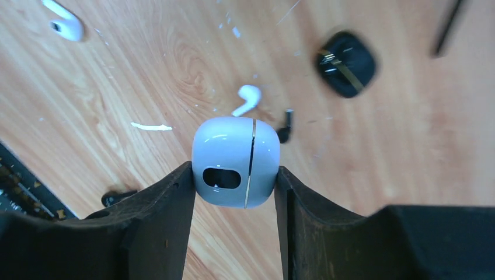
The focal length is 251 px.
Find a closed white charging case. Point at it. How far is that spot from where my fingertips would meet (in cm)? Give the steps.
Where the fingertips would meet: at (234, 169), depth ≈ 14.9 cm
Closed white charging case: at (235, 161), depth ≈ 11.5 cm
Ahead = object depth − fingertip depth = 11.5 − 14.9 = -3.4 cm
Right of the fingertips ≈ 0.2 cm
Down from the fingertips ≈ -0.7 cm
Distance = √(ahead² + right² + down²) = √((-3.4)² + 0.2² + (-0.7)²) = 3.5 cm
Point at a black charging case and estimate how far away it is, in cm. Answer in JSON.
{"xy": [346, 55], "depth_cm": 20.0}
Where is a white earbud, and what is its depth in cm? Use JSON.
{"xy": [247, 99], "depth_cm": 21.3}
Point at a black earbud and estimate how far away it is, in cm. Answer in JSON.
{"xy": [285, 133], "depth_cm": 23.5}
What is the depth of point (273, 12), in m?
0.201
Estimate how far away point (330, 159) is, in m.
0.258
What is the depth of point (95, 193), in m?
0.232
